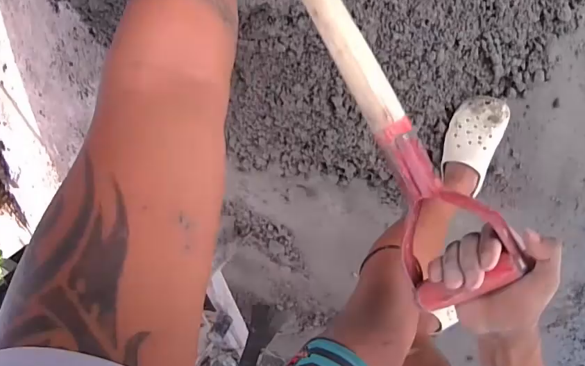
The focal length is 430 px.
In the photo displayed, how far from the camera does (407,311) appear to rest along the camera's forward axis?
1.915ft

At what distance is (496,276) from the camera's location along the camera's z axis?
34.3 centimetres

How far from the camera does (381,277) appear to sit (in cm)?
62.9

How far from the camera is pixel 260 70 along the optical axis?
2.770 feet

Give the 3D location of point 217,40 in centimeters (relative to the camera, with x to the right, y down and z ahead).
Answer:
(-5.2, -9.5, 27.7)

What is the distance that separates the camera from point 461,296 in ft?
1.193

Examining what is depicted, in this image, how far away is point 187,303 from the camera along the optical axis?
0.622 ft

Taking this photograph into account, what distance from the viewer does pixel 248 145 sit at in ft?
4.020

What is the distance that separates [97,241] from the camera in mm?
169

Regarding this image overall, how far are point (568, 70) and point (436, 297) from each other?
70.0 centimetres

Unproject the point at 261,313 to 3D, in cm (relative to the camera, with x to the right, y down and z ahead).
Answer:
(-4.6, 19.1, 60.8)

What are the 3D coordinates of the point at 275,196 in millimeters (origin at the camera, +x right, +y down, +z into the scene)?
(-55, 43, 1381)

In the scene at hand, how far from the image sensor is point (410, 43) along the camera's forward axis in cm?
73.7
